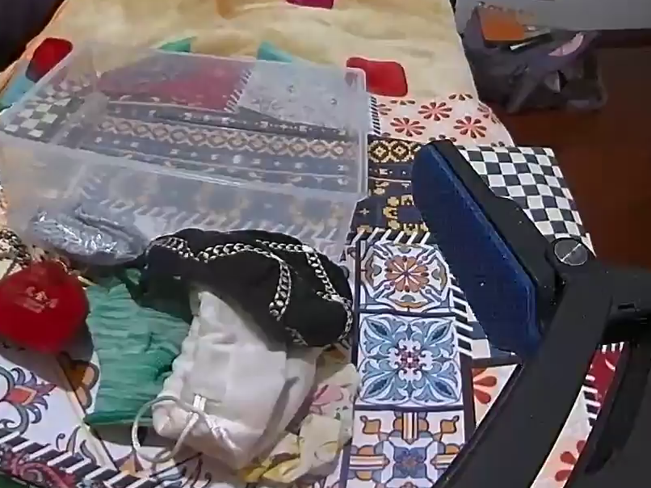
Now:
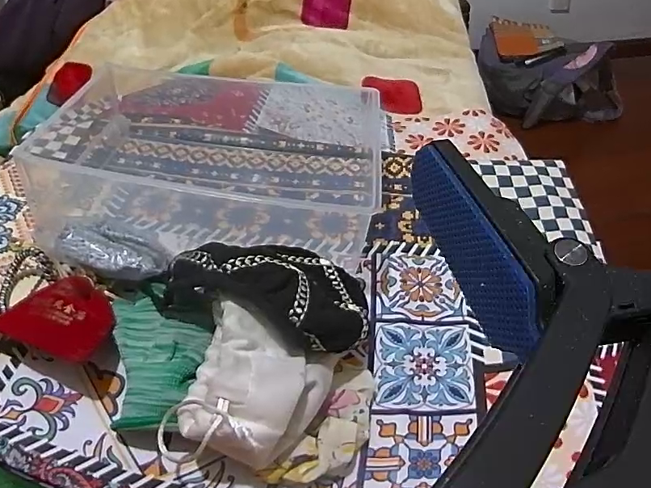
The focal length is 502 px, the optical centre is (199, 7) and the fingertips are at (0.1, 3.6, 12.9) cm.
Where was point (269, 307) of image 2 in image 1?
[249, 300]
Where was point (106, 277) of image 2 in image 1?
[80, 262]
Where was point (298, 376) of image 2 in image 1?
[278, 372]
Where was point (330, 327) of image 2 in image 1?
[313, 321]
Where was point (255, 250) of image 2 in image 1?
[235, 236]
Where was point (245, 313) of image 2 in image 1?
[223, 305]
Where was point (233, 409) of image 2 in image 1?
[210, 407]
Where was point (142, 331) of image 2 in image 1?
[117, 320]
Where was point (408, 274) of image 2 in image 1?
[393, 263]
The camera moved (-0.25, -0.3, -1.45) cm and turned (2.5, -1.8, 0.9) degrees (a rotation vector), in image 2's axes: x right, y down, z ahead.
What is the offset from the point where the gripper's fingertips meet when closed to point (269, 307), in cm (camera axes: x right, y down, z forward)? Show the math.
Match in image 1: (249, 300)
Lens distortion: too large to triangulate
Estimated depth ≈ 21.0 cm
Right of the camera ≈ 3.4 cm
Down from the camera ≈ 14.5 cm
Offset = (right, down, depth) - fingertips = (3.4, 14.5, 21.0) - (0.1, 3.6, 12.9) = (3.3, 10.9, 8.1) cm
Between the fingers? no
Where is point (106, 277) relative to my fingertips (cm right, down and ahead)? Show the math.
Match in image 1: (80, 262)
Lens distortion: too large to triangulate
Estimated depth ≈ 29.5 cm
Right of the camera ≈ -6.2 cm
Down from the camera ≈ 18.0 cm
Offset = (right, down, depth) - fingertips = (-6.2, 18.0, 29.5) - (0.1, 3.6, 12.9) = (-6.3, 14.4, 16.6) cm
Between the fingers? no
